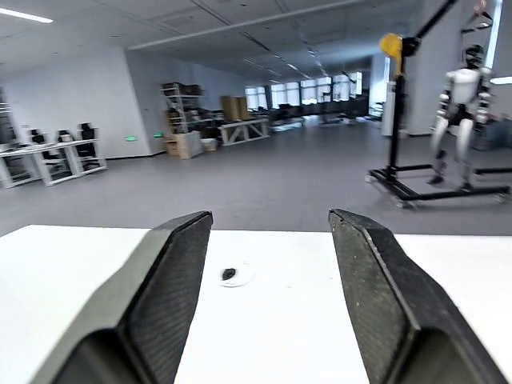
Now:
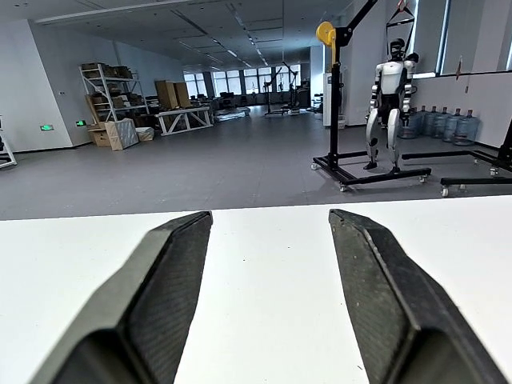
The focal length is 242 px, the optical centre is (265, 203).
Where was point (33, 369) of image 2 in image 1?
hidden
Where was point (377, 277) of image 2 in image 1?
on the gripper
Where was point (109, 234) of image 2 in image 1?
hidden
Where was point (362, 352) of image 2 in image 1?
on the gripper
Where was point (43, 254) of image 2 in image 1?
hidden
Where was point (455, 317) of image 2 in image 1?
on the gripper
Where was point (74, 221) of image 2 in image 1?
hidden
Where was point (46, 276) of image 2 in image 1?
hidden
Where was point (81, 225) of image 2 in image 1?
hidden
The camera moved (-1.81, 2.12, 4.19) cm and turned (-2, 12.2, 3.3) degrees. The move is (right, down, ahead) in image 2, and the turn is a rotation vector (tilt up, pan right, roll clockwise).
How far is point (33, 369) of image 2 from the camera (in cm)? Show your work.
Same point in image 1: hidden, so can't triangulate
Estimated depth ≈ 20.3 cm
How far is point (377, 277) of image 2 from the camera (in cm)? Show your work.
Same point in image 1: it moves with the camera, so can't triangulate
Estimated depth ≈ 6.2 cm
